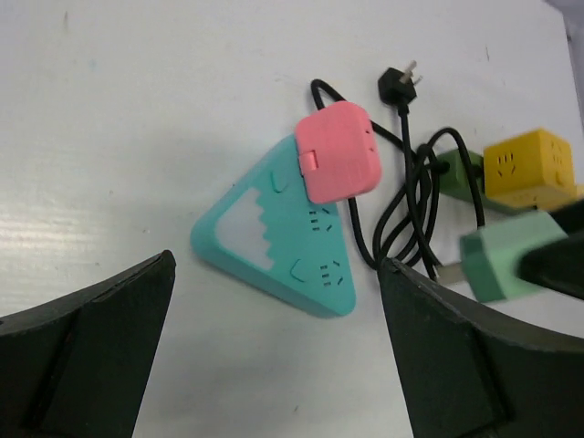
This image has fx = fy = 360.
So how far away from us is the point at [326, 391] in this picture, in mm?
286
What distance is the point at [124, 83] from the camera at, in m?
0.255
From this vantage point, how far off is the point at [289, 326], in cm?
28.1
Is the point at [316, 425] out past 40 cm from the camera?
No
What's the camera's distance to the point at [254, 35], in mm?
315
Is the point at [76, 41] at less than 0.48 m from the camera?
Yes
